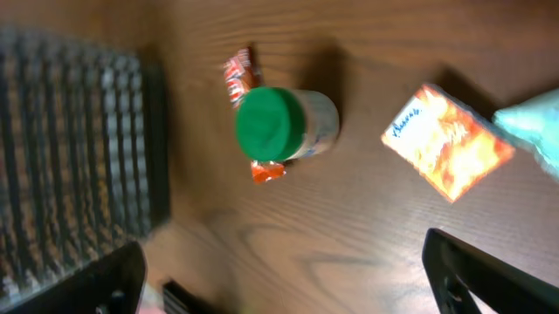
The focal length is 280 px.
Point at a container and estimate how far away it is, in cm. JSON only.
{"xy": [288, 120], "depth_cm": 22.8}
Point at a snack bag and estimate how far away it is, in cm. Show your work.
Location: (443, 139)
Opposite edges: (405, 105), (484, 176)
Size in pixels = √((484 − 405)² + (176 − 105)²) = 106 px
Physical size ≈ 7.0 cm
Depth = focal length × physical size ÷ size in pixels = 280 × 7.0 ÷ 106 = 18.5 cm
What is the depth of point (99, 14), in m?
0.714
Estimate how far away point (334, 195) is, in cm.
29.8
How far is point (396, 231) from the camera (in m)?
0.257
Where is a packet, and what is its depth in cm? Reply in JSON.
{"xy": [528, 120], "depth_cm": 16.8}
